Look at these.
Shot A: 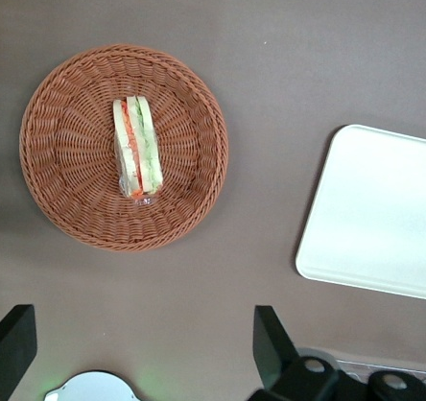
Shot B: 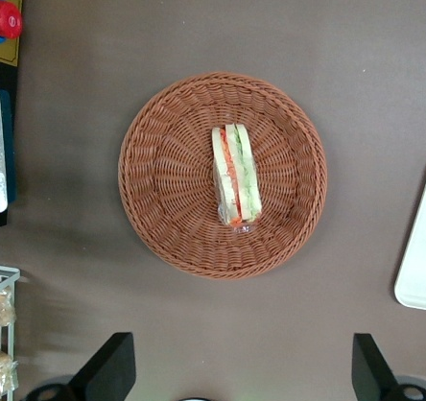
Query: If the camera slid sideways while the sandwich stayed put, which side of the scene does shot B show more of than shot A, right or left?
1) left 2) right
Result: 1
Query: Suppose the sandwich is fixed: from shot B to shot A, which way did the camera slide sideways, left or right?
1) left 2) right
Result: 2
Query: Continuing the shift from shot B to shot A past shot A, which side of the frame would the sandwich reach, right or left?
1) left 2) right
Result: 1
